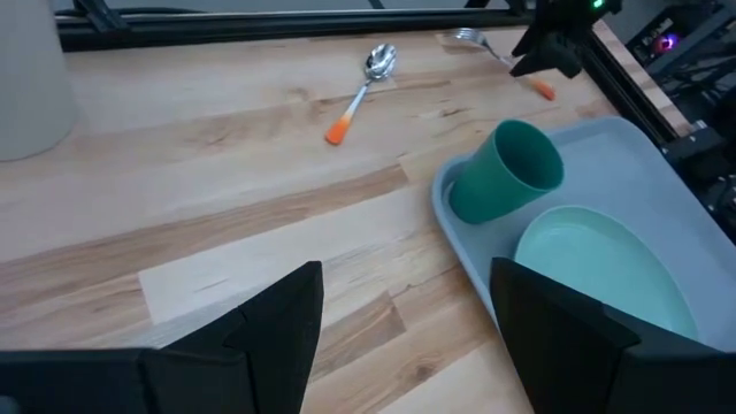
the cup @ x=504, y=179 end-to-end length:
11.2 cm
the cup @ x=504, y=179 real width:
6.9 cm
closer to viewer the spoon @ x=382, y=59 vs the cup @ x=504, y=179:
the cup
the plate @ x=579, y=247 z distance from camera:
44.2 cm
